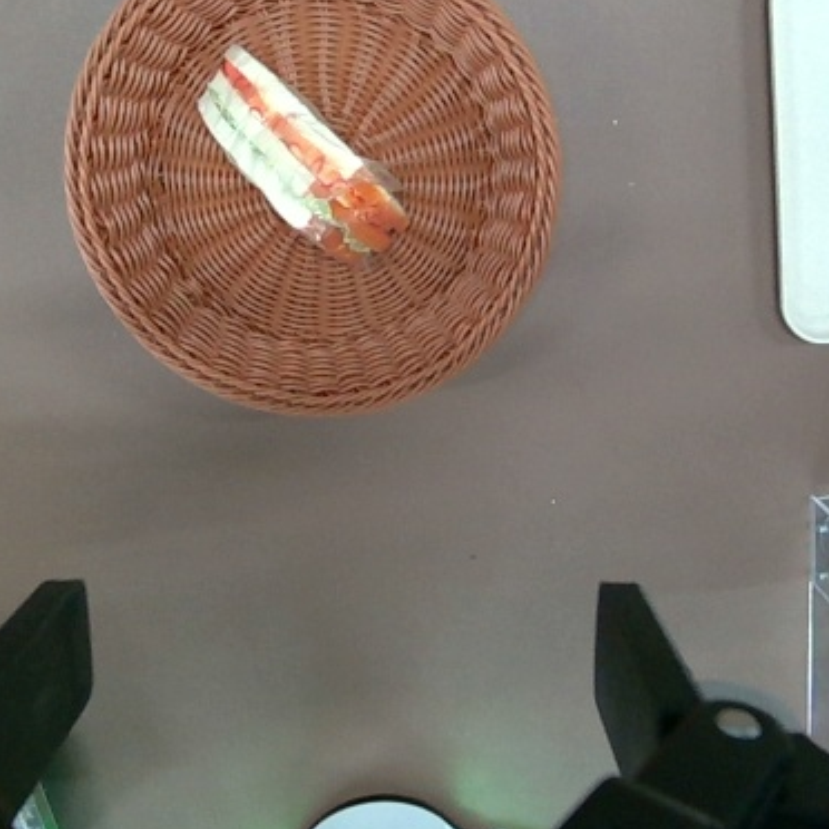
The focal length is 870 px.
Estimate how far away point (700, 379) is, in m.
0.619
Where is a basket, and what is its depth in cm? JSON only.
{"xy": [453, 297], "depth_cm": 56.7}
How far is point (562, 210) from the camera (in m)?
0.582
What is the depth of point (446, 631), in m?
0.663
